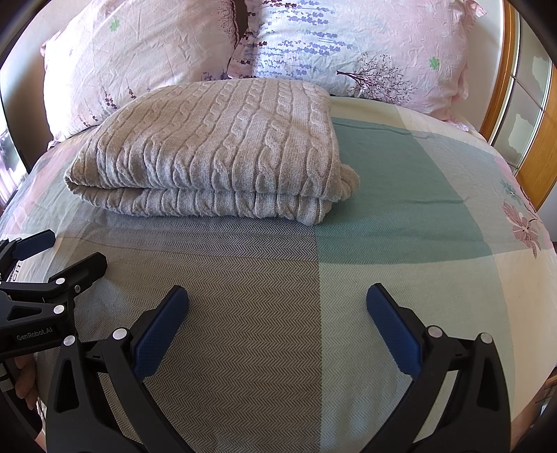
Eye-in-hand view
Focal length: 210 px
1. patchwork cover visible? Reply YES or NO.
YES
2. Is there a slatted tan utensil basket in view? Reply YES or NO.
NO
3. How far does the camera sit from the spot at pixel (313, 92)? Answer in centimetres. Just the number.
18.2
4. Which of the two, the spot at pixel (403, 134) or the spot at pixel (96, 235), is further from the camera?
spot at pixel (403, 134)
